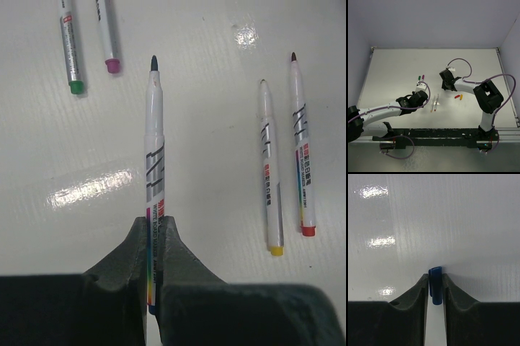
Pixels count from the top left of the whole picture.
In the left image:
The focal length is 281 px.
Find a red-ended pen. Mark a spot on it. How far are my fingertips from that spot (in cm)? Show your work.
Where the fingertips would meet: pixel (156, 222), depth: about 14.8 cm
Red-ended pen: pixel (301, 151), depth: about 20.2 cm
Ahead = object depth - fingertip depth = 20.2 - 14.8 = 5.4 cm
Right of the fingertips: about 10.1 cm
Down from the fingertips: about -4.2 cm
Straight-line distance = sqrt(ahead^2 + right^2 + down^2) = sqrt(5.4^2 + 10.1^2 + (-4.2)^2) = 12.2 cm
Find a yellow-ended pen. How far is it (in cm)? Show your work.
Pixel: (268, 173)
Opposite edges: (264, 80), (276, 255)
Apparent size = sqrt((276 - 264)^2 + (255 - 80)^2) = 175 px
True size: about 13.0 cm
Distance from the camera = focal length * true size / apparent size = 281 * 13.0 / 175 = 20.9 cm
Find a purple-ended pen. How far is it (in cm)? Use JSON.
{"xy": [106, 36], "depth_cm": 20.5}
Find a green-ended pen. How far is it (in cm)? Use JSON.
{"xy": [69, 50], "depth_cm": 20.4}
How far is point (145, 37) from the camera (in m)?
0.21
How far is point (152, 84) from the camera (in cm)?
13.2
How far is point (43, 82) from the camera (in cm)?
21.4
